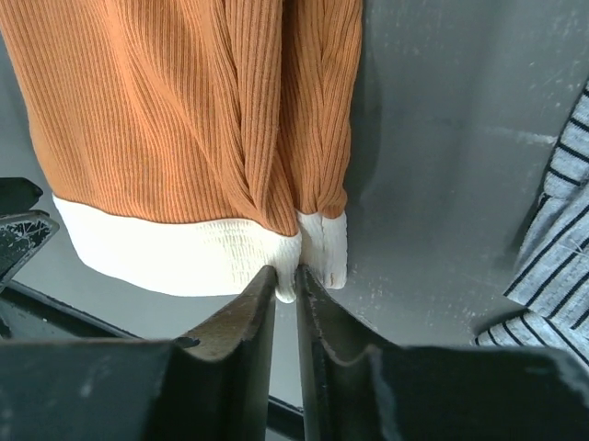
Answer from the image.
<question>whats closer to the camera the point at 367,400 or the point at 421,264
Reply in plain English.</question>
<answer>The nearer to the camera, of the point at 367,400 and the point at 421,264, is the point at 367,400.</answer>
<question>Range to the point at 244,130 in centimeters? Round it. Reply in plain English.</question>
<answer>The camera sees the point at 244,130 at a depth of 11 cm.</answer>
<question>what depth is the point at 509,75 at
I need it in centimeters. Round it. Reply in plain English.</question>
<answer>The scene depth at the point at 509,75 is 9 cm.</answer>
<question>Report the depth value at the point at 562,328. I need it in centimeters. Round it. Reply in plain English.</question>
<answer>Looking through the camera, the point at 562,328 is about 12 cm away.</answer>
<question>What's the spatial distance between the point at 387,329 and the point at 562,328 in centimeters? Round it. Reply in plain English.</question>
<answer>The point at 387,329 and the point at 562,328 sit about 6 cm from each other.</answer>
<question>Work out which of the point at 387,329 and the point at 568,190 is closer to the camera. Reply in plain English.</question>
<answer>In this photo, of the point at 387,329 and the point at 568,190, the one closer to the camera is the point at 568,190.</answer>
